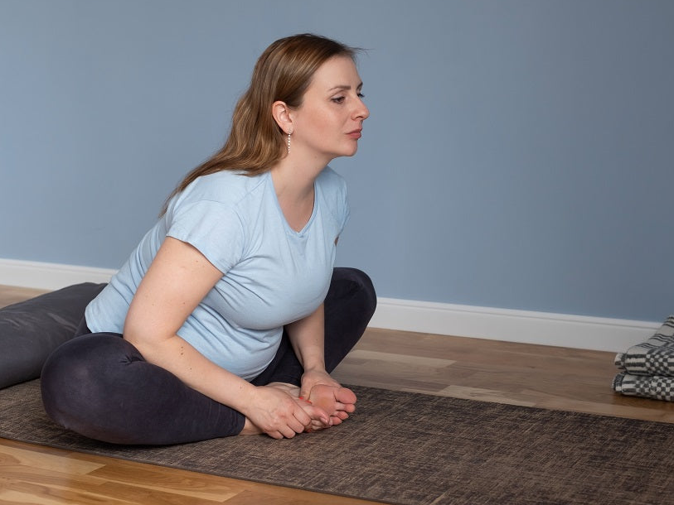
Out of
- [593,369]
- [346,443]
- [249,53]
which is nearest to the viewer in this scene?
[346,443]

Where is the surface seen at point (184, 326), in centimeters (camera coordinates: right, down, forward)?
(-32, 16, 200)

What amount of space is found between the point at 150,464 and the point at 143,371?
20 cm

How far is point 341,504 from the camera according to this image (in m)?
1.65

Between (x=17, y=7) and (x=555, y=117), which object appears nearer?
(x=555, y=117)

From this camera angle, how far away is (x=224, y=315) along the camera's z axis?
1.98 meters

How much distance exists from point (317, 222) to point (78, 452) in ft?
2.25

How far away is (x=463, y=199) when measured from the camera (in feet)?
10.2

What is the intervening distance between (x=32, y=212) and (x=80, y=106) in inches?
19.3

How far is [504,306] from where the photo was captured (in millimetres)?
3090

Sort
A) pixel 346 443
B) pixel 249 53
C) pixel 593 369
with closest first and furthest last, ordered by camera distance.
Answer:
1. pixel 346 443
2. pixel 593 369
3. pixel 249 53

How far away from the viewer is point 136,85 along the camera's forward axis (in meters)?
3.59

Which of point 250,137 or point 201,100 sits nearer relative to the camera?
point 250,137

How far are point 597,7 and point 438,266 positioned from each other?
3.19 ft

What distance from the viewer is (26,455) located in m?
1.92

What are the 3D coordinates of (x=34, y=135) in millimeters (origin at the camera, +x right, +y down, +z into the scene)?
(-1207, -468, 3807)

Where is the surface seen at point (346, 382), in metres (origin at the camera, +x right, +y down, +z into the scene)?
(0.02, 0.35, 2.50)

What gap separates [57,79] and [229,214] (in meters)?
2.18

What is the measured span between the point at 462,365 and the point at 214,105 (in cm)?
138

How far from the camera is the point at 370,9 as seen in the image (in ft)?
10.4

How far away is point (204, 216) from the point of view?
1828mm

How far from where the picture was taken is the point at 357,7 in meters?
3.18

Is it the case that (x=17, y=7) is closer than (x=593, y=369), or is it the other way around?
(x=593, y=369)
